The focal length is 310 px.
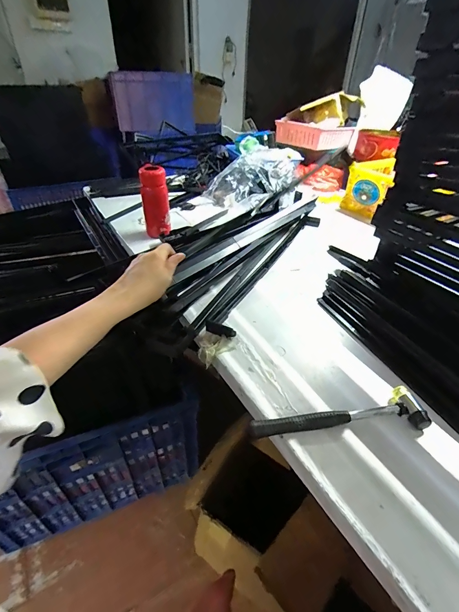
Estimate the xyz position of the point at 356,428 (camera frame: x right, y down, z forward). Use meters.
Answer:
(0.171, 0.165, 0.419)

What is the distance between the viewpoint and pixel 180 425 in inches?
34.44

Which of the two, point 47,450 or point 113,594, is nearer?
point 47,450

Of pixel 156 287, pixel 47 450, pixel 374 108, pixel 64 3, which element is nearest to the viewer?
pixel 156 287

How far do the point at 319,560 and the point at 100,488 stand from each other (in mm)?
613

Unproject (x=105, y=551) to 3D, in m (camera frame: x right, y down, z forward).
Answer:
(-0.352, 0.696, 0.884)

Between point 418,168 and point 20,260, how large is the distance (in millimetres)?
1091

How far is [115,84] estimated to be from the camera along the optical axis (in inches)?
79.19

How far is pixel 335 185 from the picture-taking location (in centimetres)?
124.3

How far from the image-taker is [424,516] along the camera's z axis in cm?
33.2

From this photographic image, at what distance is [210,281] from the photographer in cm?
66.4

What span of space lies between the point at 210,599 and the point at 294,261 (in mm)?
677

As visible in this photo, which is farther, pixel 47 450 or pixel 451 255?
pixel 47 450

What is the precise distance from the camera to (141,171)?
30.38 inches

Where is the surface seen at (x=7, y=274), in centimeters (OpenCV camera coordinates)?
(-66.0, -9.5, 92.4)

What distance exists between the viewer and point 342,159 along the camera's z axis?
1336 millimetres

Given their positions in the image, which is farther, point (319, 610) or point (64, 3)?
point (64, 3)

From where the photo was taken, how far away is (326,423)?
410 mm

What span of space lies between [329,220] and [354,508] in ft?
2.836

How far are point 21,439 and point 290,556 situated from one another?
1.780ft

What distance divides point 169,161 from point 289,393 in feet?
4.942

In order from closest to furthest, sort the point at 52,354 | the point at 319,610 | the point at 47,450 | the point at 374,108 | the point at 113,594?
1. the point at 52,354
2. the point at 319,610
3. the point at 47,450
4. the point at 113,594
5. the point at 374,108

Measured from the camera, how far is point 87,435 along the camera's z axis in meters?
0.735
